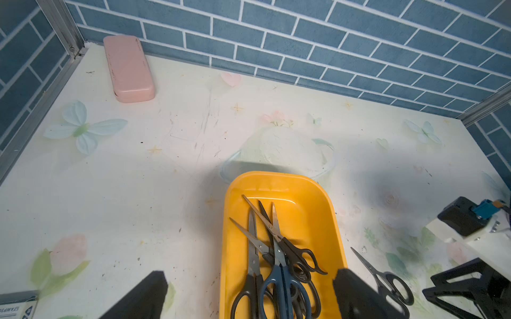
How much further along its pointing direction must the tool tip go to reach the level of the blue-handled scissors near [281, 278]?
Answer:
Roughly 0.089 m.
What's the remaining forward stroke to the long black scissors near [387, 276]?
Answer:
Roughly 0.134 m.
How far must the end effector travel sideways and vertically to aim directly at the long black scissors near [387, 276]?
Answer:
Right 0.238 m; down 0.205 m.
To center the blue-handled scissors near [281, 278] on the gripper's axis, what sideways and vertical motion is required?
Answer:
Right 0.041 m; down 0.141 m.
